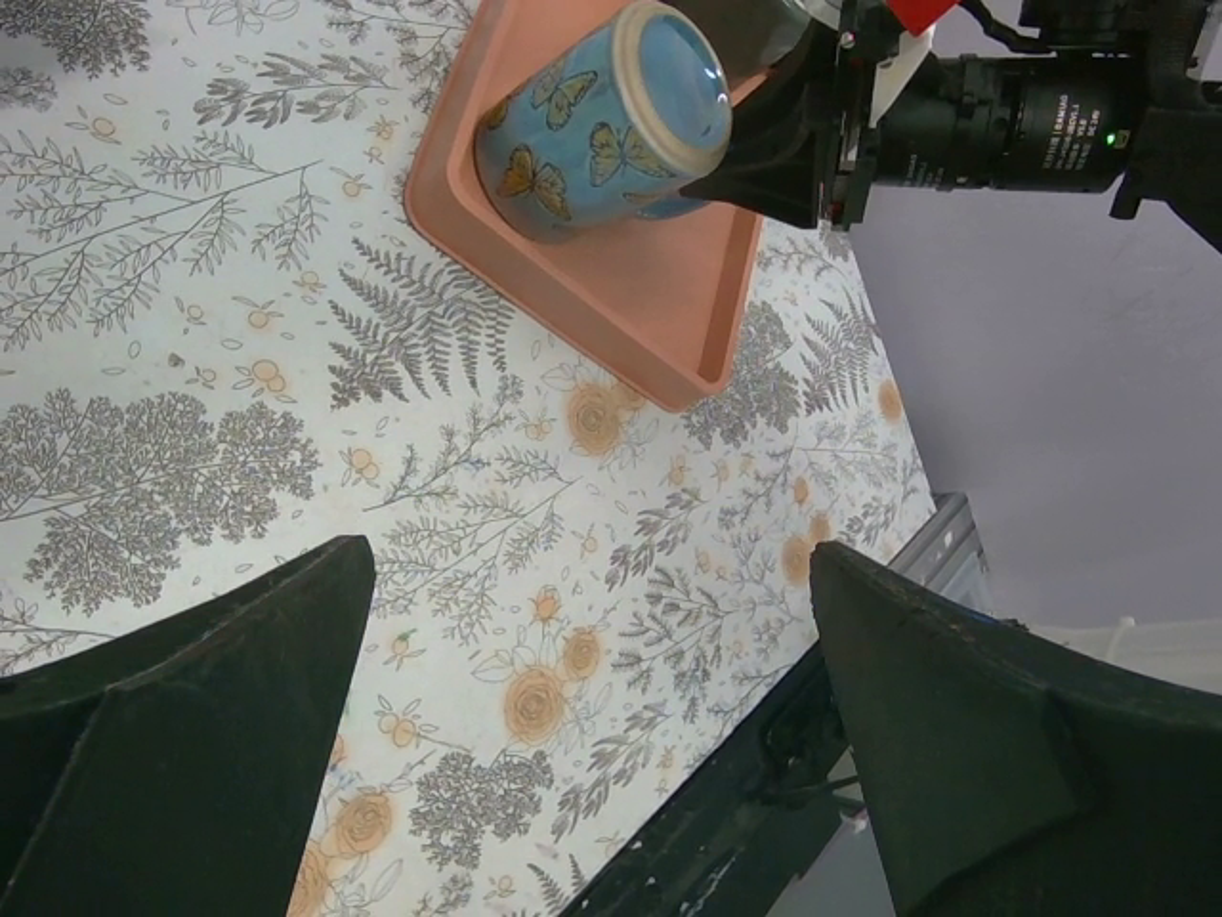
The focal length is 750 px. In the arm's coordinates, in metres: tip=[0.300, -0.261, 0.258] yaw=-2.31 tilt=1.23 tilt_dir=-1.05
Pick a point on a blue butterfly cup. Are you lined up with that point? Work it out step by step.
Blue butterfly cup: pixel (621, 123)
Where the gripper would land if it went straight down: (236, 598)
Gap right in the picture ≈ 0.102 m
Gap up in the picture ≈ 0.211 m
Picture right, in the arm's axes = (cos(yaw), sin(yaw)) = (cos(-2.31), sin(-2.31)) = (-0.674, -0.739)
Picture up, in the arm's axes = (-sin(yaw), cos(yaw)) = (0.739, -0.674)
Move = gap right × picture right + gap up × picture up = 0.102 × (-0.674, -0.739) + 0.211 × (0.739, -0.674) = (0.087, -0.218) m
New position = tip + move = (0.300, -0.261) + (0.087, -0.218) = (0.387, -0.479) m
Length of the move = √(0.087² + (-0.218)²) = 0.235 m
Lined up (within 0.02 m)? 0.235 ≥ 0.02, so no
